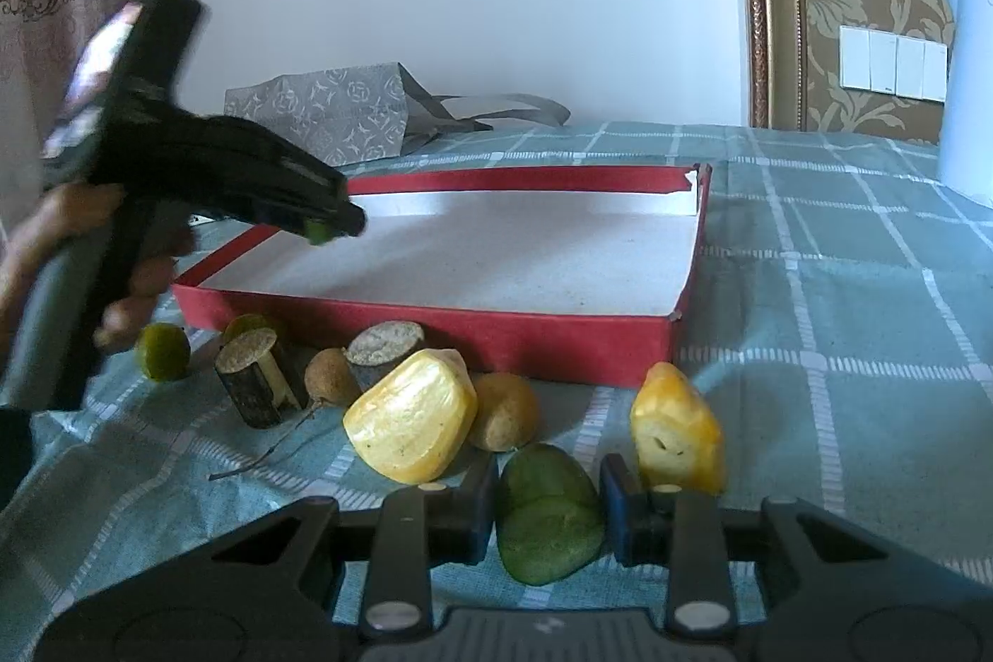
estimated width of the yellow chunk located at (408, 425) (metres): 0.04
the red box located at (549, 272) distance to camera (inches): 12
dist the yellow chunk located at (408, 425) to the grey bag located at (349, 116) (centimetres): 54
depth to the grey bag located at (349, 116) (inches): 23
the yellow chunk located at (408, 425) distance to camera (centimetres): 17
